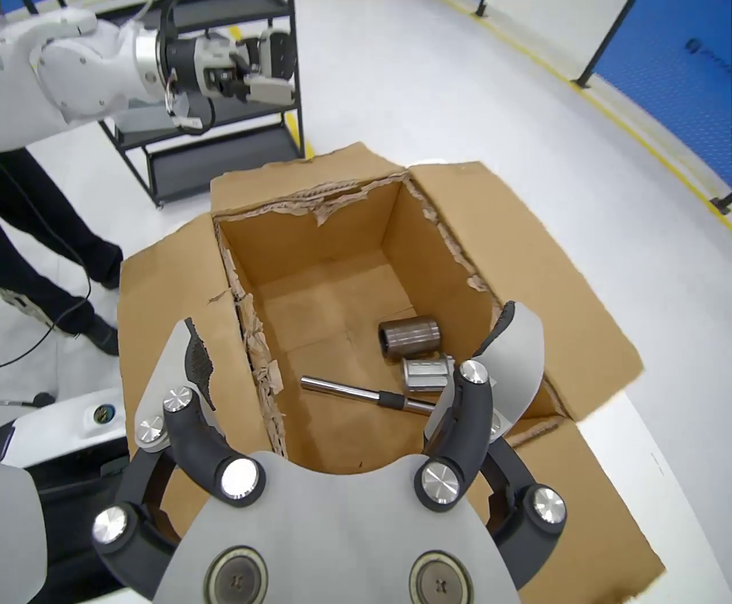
Query: The point at (185,231) and the dark cylinder at pixel (409,337): which is further from the camera?
A: the dark cylinder at pixel (409,337)
B: the point at (185,231)
Result: A: the dark cylinder at pixel (409,337)
Query: Given 0.9 ft, is the steel rod at pixel (353,391) nearer the camera than that?
A: Yes
B: No
Result: B: No
Query: Which is more close to camera, the point at (443,104) or the silver cylinder at pixel (426,372)?
A: the silver cylinder at pixel (426,372)
B: the point at (443,104)
Result: A: the silver cylinder at pixel (426,372)
Query: How far is the steel rod at pixel (353,391) located from the dark cylinder at pixel (409,337)?
A: 0.6 ft
B: 1.2 ft
C: 0.3 ft
Result: C: 0.3 ft
Query: Say whether the point at (593,123) sits closer to the lens than the point at (206,171) does.
A: Yes
B: No
Result: B: No
